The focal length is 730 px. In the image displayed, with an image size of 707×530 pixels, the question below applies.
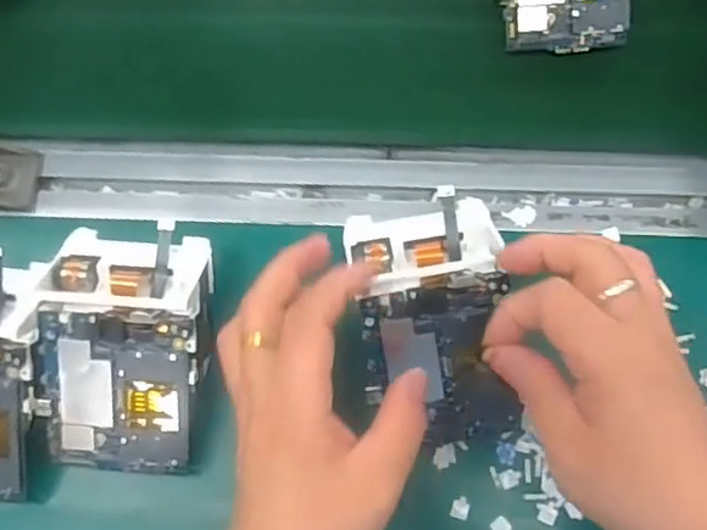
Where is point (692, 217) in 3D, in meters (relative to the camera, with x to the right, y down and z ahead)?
(0.186, -0.026, 0.391)

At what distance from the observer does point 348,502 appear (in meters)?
0.270

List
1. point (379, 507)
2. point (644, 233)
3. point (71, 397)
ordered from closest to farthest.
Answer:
point (379, 507), point (71, 397), point (644, 233)

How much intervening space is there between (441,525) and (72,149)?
0.964ft

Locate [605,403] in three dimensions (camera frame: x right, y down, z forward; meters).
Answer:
(0.094, 0.052, 0.264)

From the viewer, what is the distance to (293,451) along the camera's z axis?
0.269 m

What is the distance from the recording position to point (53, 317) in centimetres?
34.8

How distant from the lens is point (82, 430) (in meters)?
0.356

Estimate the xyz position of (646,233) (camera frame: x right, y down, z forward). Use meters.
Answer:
(0.159, -0.017, 0.388)

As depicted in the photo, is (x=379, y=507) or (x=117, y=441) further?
(x=117, y=441)

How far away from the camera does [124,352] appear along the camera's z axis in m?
0.345

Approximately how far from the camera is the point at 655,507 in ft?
0.848

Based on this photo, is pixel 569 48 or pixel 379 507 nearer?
pixel 379 507

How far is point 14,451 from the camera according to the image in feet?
1.129

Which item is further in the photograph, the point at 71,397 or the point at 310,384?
the point at 71,397

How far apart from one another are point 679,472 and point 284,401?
14.8 centimetres

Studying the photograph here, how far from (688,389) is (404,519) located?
0.156m

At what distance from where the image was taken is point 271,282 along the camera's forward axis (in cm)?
31.0

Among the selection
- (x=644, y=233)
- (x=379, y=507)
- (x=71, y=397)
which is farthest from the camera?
(x=644, y=233)

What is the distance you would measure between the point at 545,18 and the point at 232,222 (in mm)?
209

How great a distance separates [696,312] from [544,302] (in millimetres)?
147

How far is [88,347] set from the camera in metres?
0.346

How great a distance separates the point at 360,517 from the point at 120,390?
14.1 centimetres
